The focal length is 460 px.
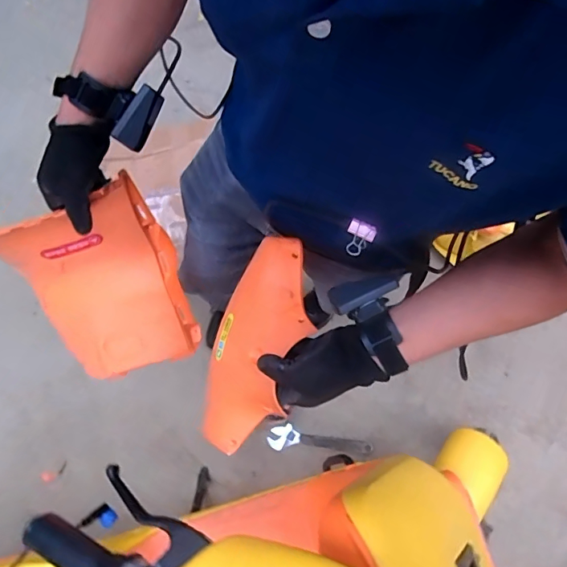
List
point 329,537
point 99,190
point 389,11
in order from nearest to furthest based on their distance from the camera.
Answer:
point 389,11 → point 329,537 → point 99,190

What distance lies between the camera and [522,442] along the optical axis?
132.1 centimetres

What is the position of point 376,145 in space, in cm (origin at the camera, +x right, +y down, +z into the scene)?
(5.8, -8.5, 28.3)

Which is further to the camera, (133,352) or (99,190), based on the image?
(133,352)

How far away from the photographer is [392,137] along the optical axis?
0.263 meters

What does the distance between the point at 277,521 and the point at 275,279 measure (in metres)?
0.731

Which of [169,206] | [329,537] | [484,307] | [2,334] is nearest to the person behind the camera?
[484,307]

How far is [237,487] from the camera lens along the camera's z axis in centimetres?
129.8

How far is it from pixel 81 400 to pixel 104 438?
0.149m

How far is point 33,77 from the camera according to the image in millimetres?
1760

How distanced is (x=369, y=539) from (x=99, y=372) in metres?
0.501

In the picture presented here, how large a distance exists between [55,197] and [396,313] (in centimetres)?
42.1

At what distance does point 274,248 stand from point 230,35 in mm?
310

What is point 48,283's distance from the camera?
689 mm

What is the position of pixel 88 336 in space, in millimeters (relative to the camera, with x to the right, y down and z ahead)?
(-309, 84, 724)

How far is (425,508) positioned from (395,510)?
0.099m

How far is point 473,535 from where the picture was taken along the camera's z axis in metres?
0.685

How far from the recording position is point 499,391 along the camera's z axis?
1350mm

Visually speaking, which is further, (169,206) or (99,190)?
(169,206)

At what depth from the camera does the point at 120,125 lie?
0.505 m

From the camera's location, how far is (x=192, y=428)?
1399mm

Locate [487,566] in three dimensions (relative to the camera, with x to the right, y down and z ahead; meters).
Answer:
(0.298, 0.414, 0.667)
